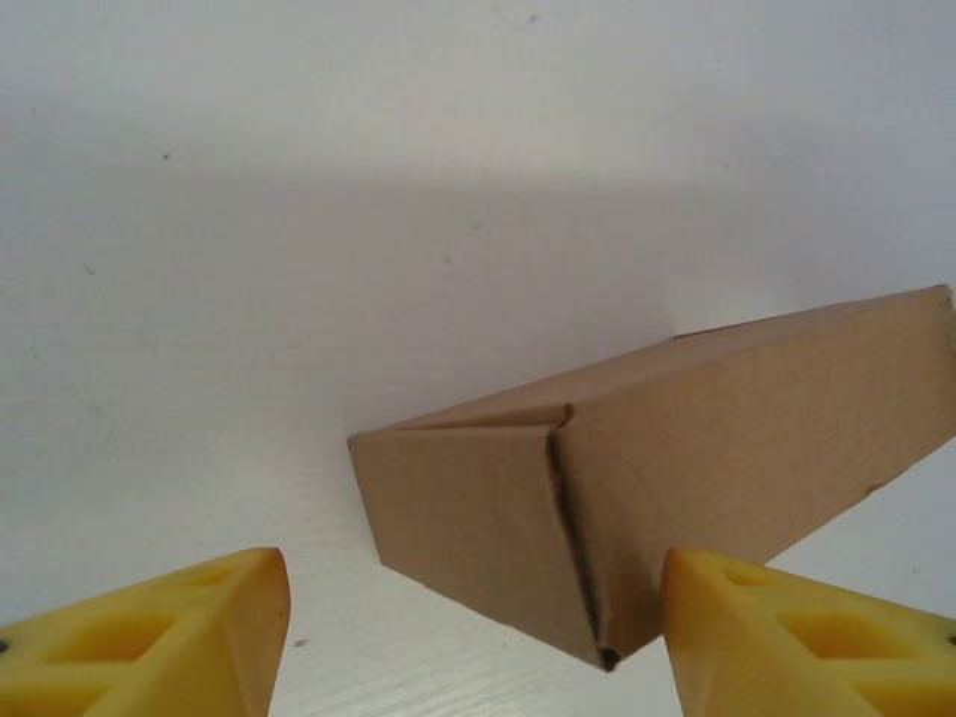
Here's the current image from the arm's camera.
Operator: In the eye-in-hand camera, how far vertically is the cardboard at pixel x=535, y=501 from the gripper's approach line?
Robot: Up 0.9 centimetres
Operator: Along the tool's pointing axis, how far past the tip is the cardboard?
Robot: 0.7 centimetres
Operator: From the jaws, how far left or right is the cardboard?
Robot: Right 0.8 centimetres
